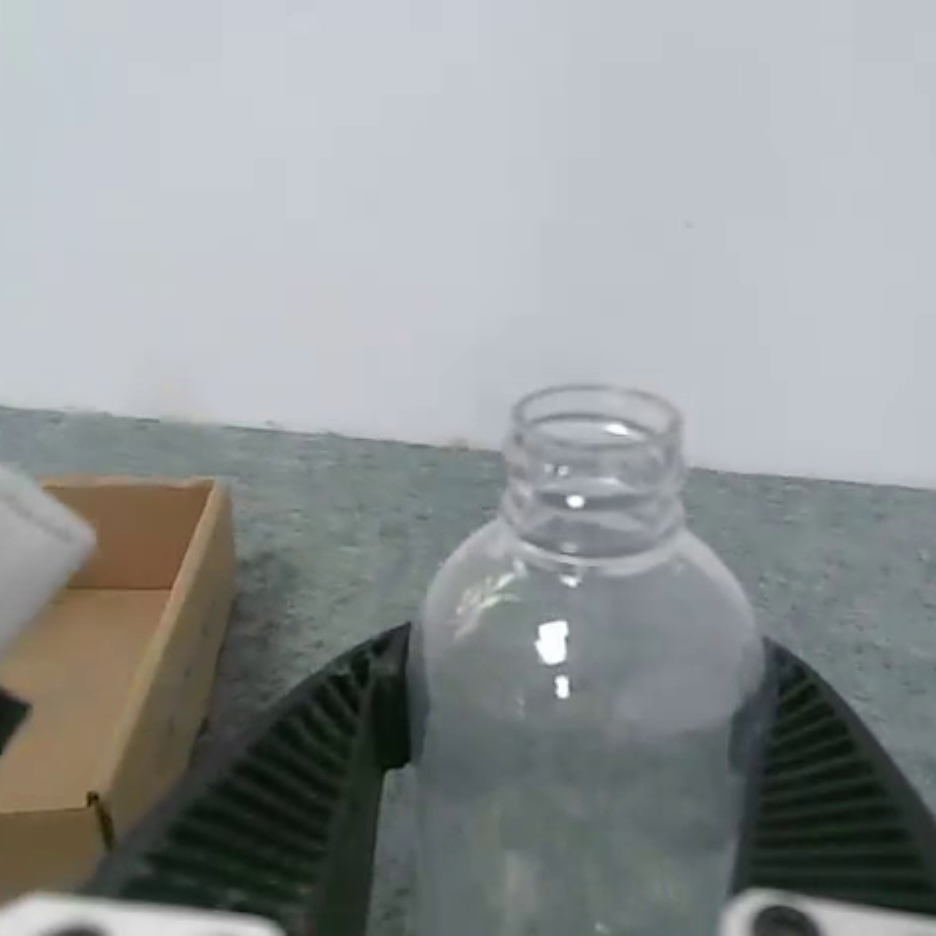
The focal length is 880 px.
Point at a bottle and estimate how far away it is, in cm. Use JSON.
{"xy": [590, 706], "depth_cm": 10.4}
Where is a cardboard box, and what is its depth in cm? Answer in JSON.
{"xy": [115, 667], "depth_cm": 31.8}
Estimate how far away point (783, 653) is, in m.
0.120
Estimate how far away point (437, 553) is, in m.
0.395
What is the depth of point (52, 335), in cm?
46.7
